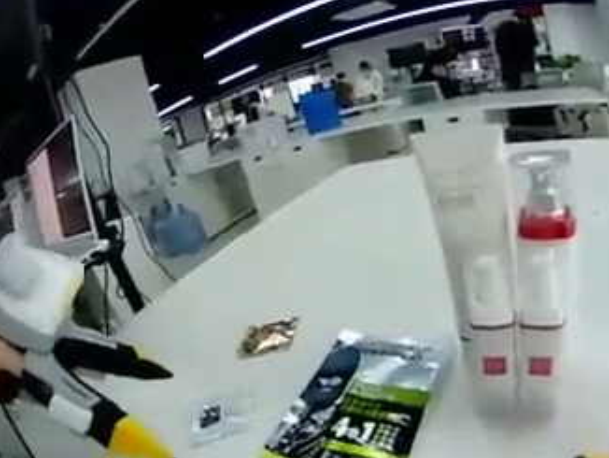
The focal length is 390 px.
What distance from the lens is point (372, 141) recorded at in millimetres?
3525

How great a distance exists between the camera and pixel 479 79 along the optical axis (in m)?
4.138

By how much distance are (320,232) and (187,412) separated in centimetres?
43.7

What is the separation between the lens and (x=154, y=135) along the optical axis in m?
4.522

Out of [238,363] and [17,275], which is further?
[238,363]

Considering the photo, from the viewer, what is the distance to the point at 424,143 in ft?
0.773

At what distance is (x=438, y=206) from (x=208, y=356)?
0.318 meters

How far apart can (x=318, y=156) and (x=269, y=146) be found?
0.487m

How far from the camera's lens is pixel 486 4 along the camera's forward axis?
14.399ft

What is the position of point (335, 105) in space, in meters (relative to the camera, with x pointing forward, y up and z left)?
(3.030, 0.993, -0.226)

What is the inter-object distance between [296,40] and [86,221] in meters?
5.654

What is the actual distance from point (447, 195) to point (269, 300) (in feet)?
1.100

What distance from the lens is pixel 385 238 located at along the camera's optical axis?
0.591m

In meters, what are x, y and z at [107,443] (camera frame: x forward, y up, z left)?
(0.223, -0.144, 0.146)

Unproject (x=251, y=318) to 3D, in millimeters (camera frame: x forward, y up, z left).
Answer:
(488, -113, 69)

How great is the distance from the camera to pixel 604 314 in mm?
268

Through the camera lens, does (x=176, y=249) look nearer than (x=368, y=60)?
Yes

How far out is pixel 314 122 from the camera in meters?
3.037

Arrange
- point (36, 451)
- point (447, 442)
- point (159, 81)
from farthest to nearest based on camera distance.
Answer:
point (159, 81) → point (36, 451) → point (447, 442)

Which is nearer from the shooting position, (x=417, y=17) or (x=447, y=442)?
(x=447, y=442)

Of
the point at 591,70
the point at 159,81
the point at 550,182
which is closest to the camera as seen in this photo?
the point at 550,182

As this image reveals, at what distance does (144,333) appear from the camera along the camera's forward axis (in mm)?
554

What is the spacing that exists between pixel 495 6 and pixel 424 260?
18.192 ft
